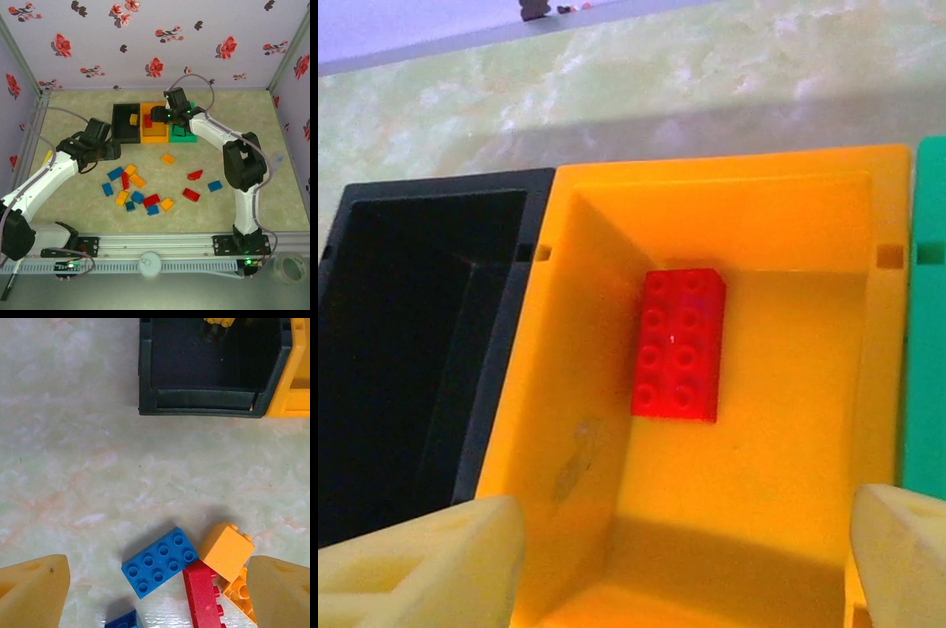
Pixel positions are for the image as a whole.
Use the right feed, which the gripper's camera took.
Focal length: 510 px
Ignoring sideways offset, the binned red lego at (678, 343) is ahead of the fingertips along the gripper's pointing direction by 118 mm.
